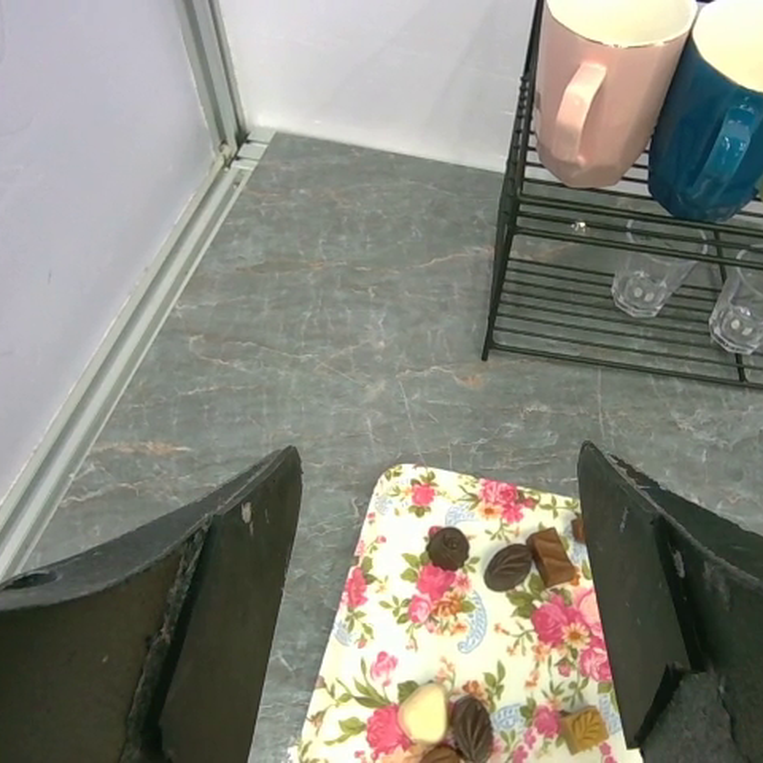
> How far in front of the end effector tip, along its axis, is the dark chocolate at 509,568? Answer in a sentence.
Along where the gripper points, the separation between its tips and the dark chocolate at 509,568 is 8.5 cm.
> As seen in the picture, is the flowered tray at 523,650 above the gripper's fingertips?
No.
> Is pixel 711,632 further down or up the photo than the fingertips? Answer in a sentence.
In the photo, pixel 711,632 appears further down.
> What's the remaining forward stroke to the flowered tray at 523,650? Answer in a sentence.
The forward distance from the fingertips along the gripper's axis to the flowered tray at 523,650 is 3.8 cm.
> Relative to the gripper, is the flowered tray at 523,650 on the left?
no
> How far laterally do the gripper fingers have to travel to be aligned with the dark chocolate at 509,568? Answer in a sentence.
Relative to the jaws, the side-to-side position of the dark chocolate at 509,568 is 4.3 cm to the right.
